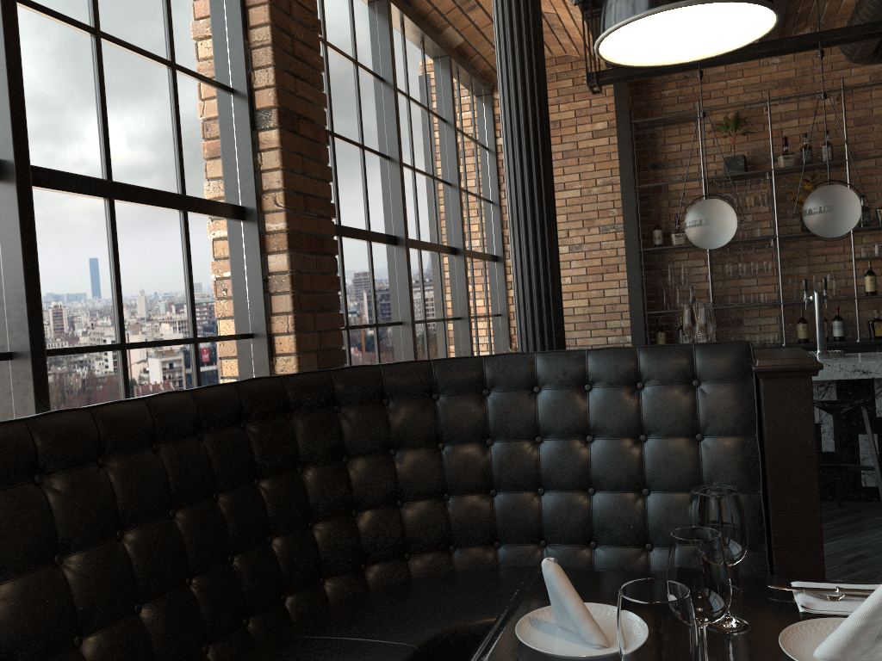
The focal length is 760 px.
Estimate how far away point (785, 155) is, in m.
6.540
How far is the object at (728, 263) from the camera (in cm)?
670.5
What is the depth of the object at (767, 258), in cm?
660.0
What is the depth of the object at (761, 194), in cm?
674.6
